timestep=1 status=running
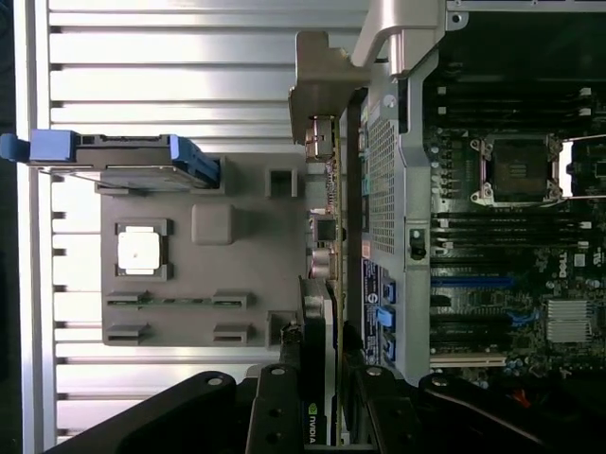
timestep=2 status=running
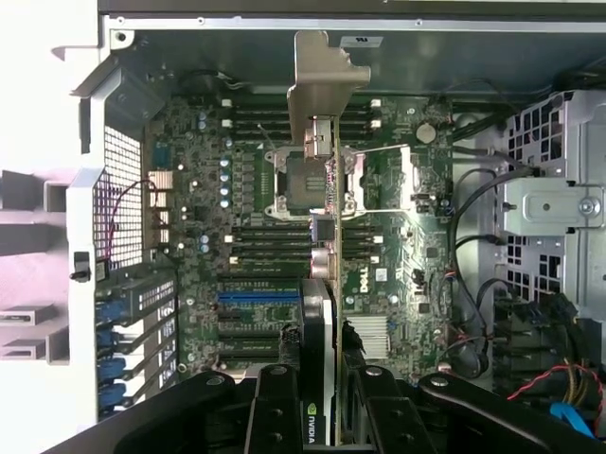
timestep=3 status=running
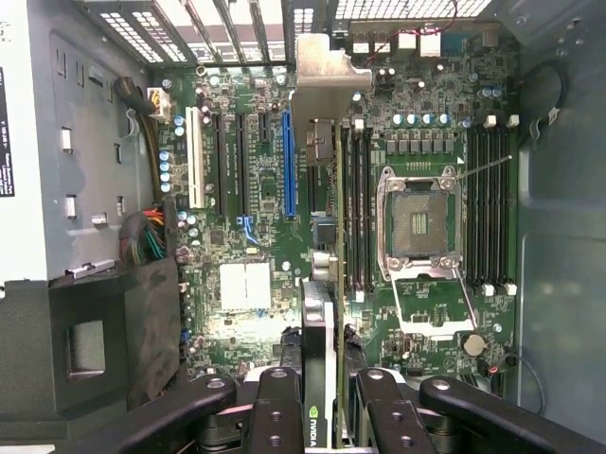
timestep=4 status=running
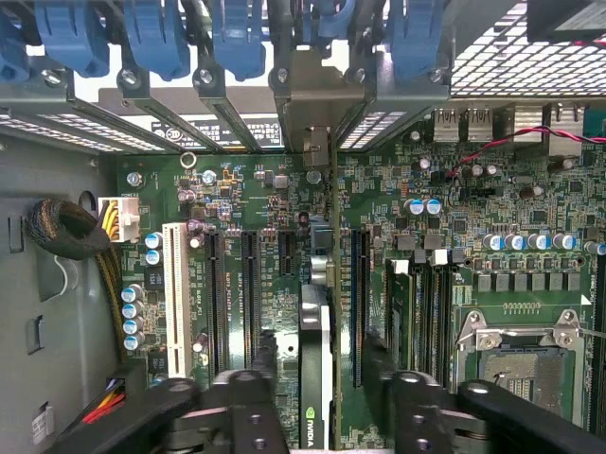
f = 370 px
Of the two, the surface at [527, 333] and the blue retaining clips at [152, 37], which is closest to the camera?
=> The blue retaining clips at [152, 37]
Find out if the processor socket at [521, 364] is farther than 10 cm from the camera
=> Yes
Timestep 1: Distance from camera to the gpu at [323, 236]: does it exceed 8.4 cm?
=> Yes
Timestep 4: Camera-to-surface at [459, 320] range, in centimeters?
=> Approx. 21.5 cm
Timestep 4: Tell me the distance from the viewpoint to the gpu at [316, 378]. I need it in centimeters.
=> Approx. 14.1 cm
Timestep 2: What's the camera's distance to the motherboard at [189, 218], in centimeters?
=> Approx. 37.8 cm
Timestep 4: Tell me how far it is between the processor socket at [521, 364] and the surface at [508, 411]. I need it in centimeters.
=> Approx. 15.7 cm
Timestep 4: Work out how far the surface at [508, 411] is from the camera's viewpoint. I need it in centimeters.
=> Approx. 8.7 cm
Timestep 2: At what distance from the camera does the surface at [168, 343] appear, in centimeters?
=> Approx. 36.3 cm
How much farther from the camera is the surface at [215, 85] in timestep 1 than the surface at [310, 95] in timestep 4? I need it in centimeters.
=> 30.2 cm
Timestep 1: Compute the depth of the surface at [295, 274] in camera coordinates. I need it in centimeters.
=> Approx. 40.3 cm
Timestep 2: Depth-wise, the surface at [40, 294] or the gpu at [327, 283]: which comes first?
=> The gpu at [327, 283]
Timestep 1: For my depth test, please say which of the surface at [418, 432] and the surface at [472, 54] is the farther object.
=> The surface at [472, 54]
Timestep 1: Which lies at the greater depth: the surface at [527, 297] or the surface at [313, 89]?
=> The surface at [527, 297]
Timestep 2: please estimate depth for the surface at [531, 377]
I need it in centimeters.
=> Approx. 31.6 cm
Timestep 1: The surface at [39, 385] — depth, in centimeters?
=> Approx. 41.0 cm
